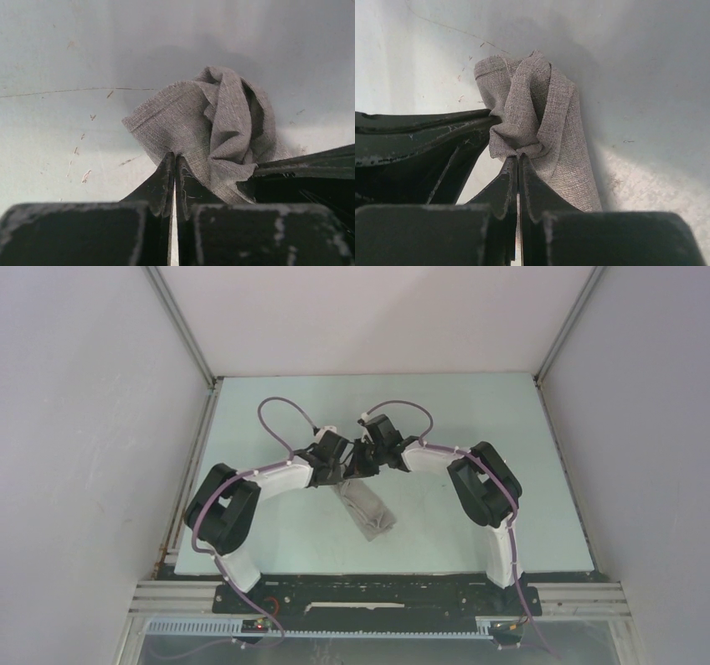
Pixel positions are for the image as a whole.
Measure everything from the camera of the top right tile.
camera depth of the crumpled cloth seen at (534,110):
14 centimeters.
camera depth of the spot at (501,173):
11 centimeters.
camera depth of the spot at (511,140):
14 centimeters.
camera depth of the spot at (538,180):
10 centimeters.
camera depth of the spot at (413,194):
13 centimeters.
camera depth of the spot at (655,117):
12 centimeters.
